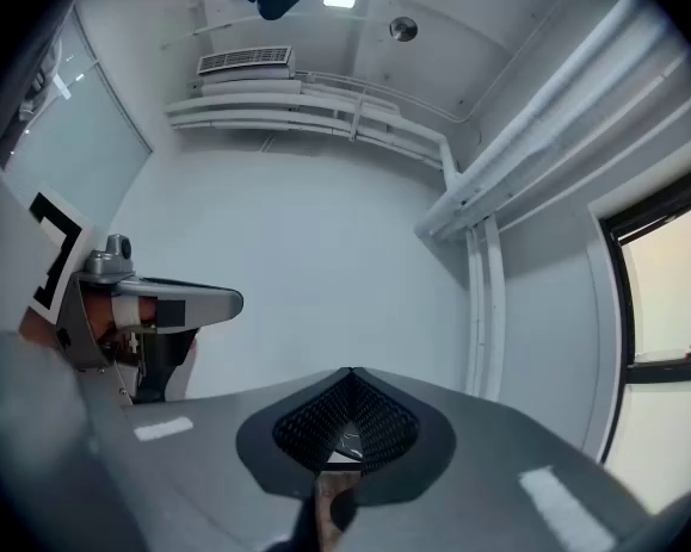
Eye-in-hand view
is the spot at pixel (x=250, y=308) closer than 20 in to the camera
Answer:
no
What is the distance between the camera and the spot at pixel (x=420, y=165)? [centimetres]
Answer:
176 cm
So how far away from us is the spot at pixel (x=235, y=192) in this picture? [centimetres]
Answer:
135 cm
